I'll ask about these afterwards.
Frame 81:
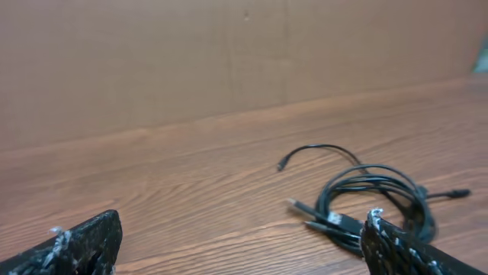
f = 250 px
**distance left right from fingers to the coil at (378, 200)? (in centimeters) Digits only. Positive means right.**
18.6

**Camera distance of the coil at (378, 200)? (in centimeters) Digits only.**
34.1

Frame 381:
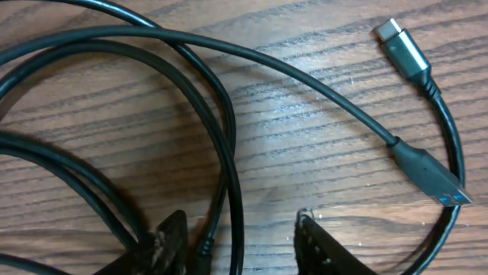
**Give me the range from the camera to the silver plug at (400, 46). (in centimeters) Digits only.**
11.4

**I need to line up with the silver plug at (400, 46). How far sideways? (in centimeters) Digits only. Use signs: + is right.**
7.3

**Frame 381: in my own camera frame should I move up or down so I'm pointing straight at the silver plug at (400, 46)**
up

